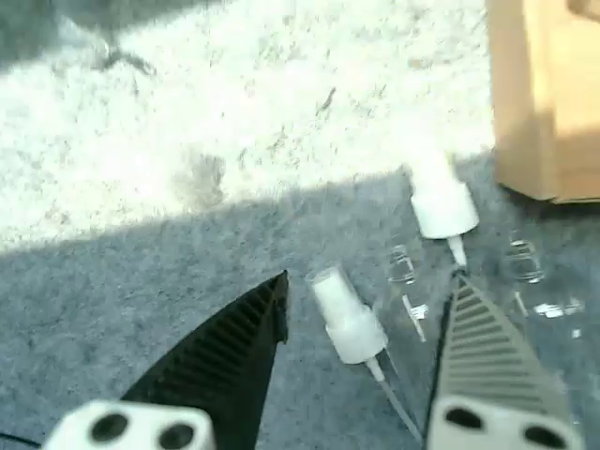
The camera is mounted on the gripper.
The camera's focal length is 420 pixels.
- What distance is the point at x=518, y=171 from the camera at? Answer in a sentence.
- In camera coordinates, the point at x=518, y=171 has a depth of 15.8 cm.
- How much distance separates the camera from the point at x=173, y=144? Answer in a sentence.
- In camera coordinates, the point at x=173, y=144 has a depth of 19.5 cm.
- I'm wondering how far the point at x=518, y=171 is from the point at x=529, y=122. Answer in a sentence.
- The point at x=518, y=171 lies at a distance from the point at x=529, y=122 of about 2.2 cm.
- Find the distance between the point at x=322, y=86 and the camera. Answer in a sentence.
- Along the camera's viewing axis, the point at x=322, y=86 is 18.3 cm out.
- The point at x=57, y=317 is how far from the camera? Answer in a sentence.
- The depth of the point at x=57, y=317 is 22.0 cm.
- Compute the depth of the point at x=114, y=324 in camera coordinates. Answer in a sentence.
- The camera is separated from the point at x=114, y=324 by 21.8 cm.
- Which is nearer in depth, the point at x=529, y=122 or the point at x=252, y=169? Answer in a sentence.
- From the camera's viewpoint, the closer of the point at x=529, y=122 and the point at x=252, y=169 is the point at x=529, y=122.
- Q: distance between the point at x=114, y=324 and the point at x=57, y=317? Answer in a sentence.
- The point at x=114, y=324 and the point at x=57, y=317 are 3.1 cm apart.
